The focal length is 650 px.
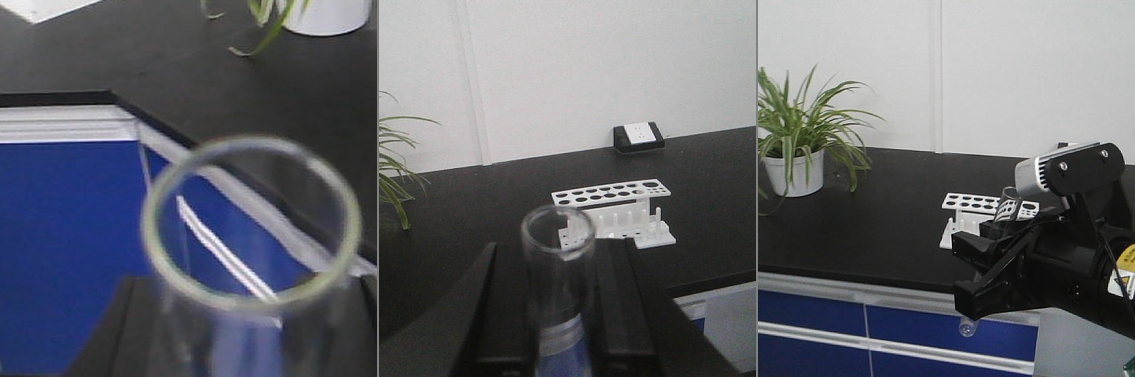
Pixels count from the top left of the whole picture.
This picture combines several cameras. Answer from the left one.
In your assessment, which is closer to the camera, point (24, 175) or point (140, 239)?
point (24, 175)

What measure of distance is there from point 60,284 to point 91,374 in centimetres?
114.2

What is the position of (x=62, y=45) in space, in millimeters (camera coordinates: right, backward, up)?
(-195, -1028, 224)

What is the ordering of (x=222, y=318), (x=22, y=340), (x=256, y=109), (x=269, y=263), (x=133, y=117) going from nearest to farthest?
(x=222, y=318), (x=269, y=263), (x=256, y=109), (x=133, y=117), (x=22, y=340)

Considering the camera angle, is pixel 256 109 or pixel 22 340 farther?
pixel 22 340

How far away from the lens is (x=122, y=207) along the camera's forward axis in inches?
42.01

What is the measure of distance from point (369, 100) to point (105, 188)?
44.6cm

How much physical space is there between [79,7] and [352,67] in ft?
1.696

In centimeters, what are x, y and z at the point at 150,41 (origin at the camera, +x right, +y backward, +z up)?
(-5.9, -100.7, 22.9)

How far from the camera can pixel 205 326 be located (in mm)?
84

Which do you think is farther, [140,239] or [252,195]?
[140,239]

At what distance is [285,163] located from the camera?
0.106 m

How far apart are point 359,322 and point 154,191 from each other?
3.9cm

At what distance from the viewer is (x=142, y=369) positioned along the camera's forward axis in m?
0.094

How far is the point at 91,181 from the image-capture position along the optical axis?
1035 millimetres

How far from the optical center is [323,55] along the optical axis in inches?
35.67

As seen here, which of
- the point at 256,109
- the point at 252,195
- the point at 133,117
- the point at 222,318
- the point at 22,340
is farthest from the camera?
the point at 22,340

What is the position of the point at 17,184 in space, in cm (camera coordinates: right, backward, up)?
(-26.6, -105.6, 0.8)

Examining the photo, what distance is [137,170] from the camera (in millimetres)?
1012

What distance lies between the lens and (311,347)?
0.084 metres

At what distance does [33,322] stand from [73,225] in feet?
0.936

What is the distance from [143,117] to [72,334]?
1.972ft

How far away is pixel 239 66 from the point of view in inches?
35.77
